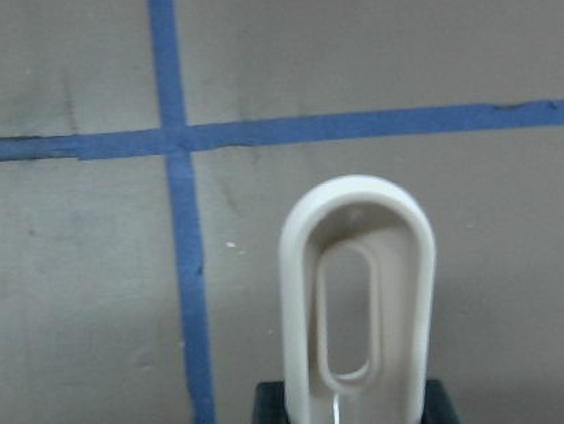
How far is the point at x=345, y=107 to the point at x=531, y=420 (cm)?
It's about 13.6cm.
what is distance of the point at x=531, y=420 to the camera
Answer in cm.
It's roughly 23.0cm from the lens.
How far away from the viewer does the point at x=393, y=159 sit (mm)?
It's roughly 243mm from the lens.
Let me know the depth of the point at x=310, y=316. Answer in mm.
Roughly 155mm from the viewpoint.
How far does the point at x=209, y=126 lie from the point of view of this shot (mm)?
Its depth is about 247mm.
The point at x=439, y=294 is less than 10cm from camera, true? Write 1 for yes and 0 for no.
0
